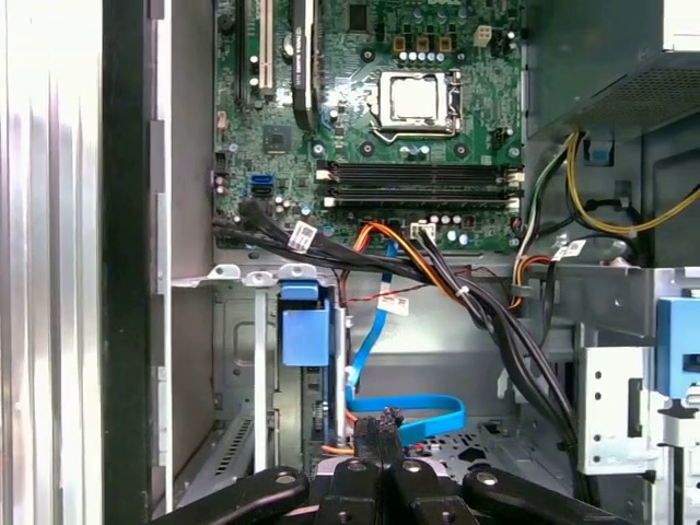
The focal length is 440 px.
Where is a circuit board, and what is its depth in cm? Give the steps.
Position in the image: (439, 60)
Edges: (216, 126), (520, 126)
Apparent size = 520 - 216 = 304 px
True size ~ 24.0 cm
Distance from the camera = focal length * true size / apparent size = 440 * 24.0 / 304 = 34.7 cm
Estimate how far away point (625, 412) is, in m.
0.203
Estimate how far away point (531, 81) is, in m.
0.352
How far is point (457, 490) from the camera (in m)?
0.112
